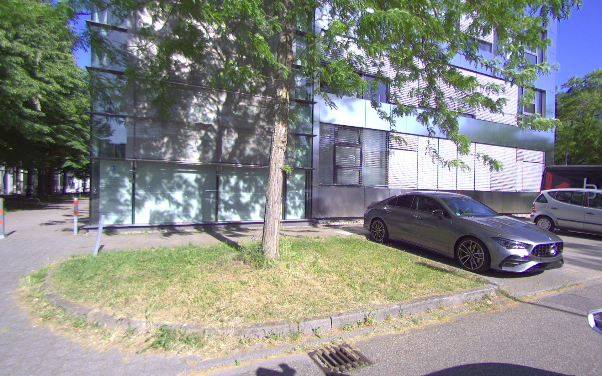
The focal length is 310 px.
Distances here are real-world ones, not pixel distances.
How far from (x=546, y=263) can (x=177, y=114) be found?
352 inches

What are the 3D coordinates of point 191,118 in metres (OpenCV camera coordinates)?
(-3.13, -1.93, 8.60)

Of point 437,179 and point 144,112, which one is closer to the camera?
point 144,112

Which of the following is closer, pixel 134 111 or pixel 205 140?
pixel 134 111

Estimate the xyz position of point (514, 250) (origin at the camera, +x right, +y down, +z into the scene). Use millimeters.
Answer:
(3607, 992, 5258)

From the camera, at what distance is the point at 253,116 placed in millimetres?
9302

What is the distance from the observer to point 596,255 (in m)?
7.17

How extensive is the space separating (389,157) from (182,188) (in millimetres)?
8080

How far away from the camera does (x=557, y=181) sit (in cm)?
1301

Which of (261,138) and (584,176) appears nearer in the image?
(261,138)

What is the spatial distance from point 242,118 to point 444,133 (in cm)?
559

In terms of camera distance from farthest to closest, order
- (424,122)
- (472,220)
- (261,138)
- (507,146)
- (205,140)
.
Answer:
(507,146) → (261,138) → (205,140) → (424,122) → (472,220)

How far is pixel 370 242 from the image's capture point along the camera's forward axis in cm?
748

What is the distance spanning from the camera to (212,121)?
8.86 m

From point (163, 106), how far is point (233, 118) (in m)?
1.99

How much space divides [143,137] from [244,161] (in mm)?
2780

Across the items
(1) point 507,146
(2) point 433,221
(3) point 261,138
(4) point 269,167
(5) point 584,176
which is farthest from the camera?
(1) point 507,146

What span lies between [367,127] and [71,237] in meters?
10.1

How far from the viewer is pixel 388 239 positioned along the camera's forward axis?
8383 mm

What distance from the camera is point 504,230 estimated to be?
218 inches

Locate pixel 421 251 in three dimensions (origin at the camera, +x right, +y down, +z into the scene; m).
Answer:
(2.74, 1.37, 7.18)

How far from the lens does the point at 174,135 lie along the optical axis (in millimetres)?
8422

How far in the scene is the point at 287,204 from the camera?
1034 centimetres
